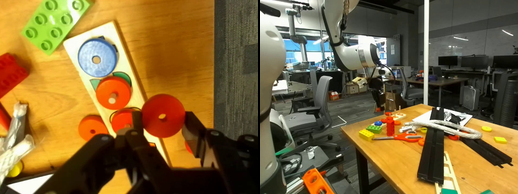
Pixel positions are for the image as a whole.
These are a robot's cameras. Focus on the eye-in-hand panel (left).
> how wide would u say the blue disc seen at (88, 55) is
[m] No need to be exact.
0.04 m.
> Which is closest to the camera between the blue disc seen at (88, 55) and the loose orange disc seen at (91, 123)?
The blue disc.
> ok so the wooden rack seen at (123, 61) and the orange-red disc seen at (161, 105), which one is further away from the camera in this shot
The wooden rack.
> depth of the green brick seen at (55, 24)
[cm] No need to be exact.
17 cm.
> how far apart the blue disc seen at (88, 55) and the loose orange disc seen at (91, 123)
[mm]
88 mm.
